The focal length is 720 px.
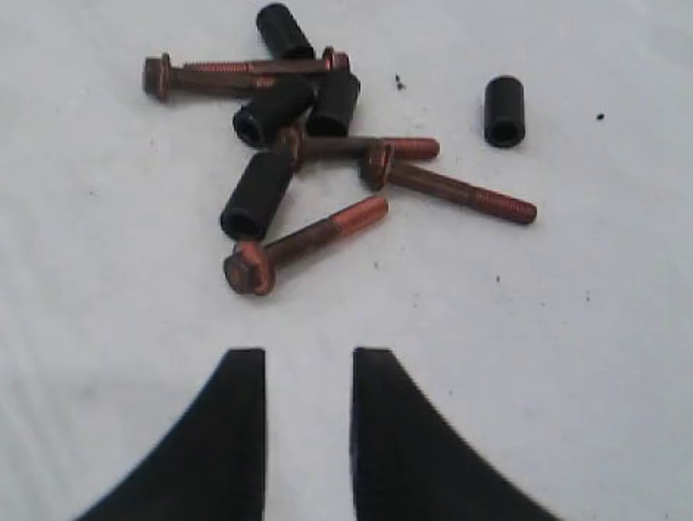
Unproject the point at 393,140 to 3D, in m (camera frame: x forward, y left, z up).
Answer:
(0.303, -0.020, 0.050)

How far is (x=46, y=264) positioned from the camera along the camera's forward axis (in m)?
0.232

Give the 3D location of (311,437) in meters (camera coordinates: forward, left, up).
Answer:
(0.220, 0.011, -0.052)

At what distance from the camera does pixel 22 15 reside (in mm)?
306

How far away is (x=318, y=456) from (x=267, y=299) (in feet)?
0.183

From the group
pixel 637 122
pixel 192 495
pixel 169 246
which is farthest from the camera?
pixel 637 122

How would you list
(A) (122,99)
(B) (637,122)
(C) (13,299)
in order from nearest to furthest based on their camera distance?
(C) (13,299) → (A) (122,99) → (B) (637,122)

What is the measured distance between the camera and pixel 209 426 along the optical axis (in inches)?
3.56

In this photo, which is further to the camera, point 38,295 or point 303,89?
point 303,89

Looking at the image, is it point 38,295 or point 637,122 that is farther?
point 637,122

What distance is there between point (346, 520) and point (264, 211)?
103mm

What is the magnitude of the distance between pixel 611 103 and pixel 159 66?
8.90 inches

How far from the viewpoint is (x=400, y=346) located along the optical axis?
24.8cm

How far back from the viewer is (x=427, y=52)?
364 millimetres

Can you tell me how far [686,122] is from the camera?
14.88 inches

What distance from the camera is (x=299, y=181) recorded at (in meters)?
0.284

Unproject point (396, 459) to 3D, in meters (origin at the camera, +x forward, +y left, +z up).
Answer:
(0.085, -0.006, -0.022)

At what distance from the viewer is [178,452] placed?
8.5 centimetres

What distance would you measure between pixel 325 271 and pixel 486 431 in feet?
0.245

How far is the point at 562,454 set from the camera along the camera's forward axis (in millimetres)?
238

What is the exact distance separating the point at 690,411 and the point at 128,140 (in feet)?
0.735

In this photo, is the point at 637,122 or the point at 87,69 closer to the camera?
the point at 87,69

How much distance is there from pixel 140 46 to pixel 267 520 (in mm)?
210
